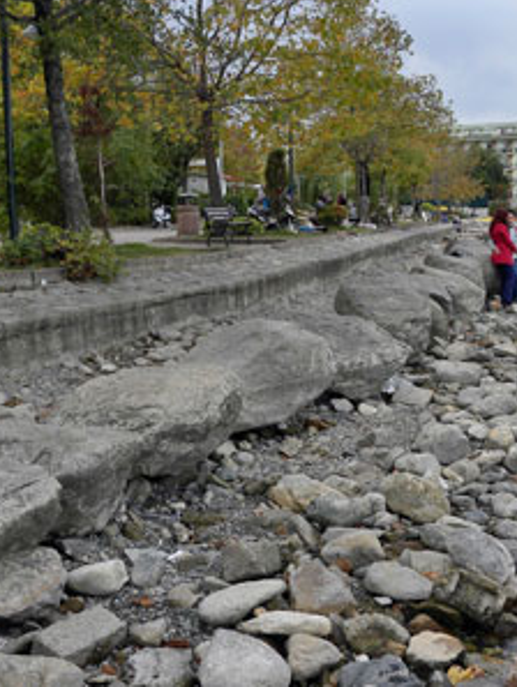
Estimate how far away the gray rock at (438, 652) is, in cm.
377.9
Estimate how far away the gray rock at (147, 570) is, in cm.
425.8
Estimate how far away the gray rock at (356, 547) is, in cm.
464.5
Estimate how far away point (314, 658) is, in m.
3.566
